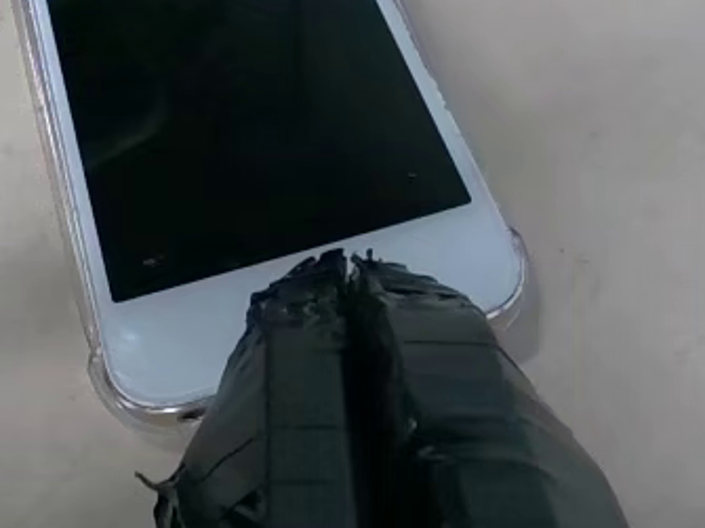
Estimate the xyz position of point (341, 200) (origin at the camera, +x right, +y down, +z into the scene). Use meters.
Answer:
(-0.002, -0.009, 0.118)

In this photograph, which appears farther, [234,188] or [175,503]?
[234,188]

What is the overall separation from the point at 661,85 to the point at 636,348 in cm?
4.3

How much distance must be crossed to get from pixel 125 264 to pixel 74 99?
29 mm

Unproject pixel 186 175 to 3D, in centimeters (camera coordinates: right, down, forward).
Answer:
(-2.4, -1.3, 11.8)

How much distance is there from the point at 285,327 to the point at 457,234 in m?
0.045

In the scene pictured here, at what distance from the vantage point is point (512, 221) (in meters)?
0.120

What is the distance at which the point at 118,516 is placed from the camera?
10.4 centimetres

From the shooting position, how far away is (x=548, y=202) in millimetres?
121

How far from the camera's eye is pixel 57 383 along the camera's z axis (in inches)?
4.36

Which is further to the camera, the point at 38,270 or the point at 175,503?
the point at 38,270

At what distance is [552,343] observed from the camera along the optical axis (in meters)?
0.113

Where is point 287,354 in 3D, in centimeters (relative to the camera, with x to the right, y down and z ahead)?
(-0.6, 0.8, 7.3)

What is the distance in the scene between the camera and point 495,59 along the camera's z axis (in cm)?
13.1

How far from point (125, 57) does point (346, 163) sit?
39 mm

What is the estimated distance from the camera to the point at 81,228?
0.117 meters

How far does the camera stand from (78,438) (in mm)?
108

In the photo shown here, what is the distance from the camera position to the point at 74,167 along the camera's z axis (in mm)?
120

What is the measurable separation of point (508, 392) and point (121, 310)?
60 mm

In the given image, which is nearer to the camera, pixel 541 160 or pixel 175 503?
pixel 175 503

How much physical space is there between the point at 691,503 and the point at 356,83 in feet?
0.236
